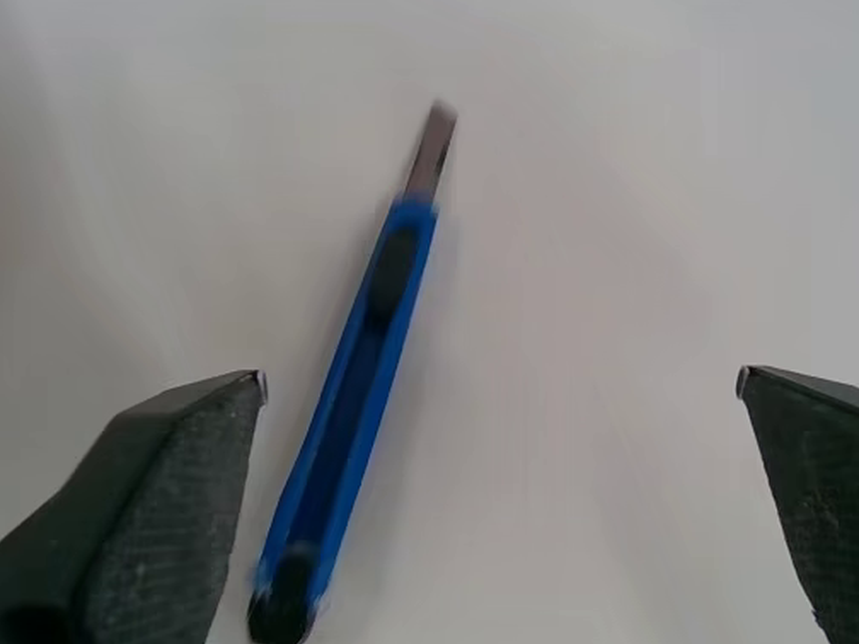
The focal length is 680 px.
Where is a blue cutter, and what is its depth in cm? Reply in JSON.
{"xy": [297, 563], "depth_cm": 13.5}
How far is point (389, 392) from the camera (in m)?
0.16
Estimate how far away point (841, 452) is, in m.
0.08
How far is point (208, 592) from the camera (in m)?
0.08
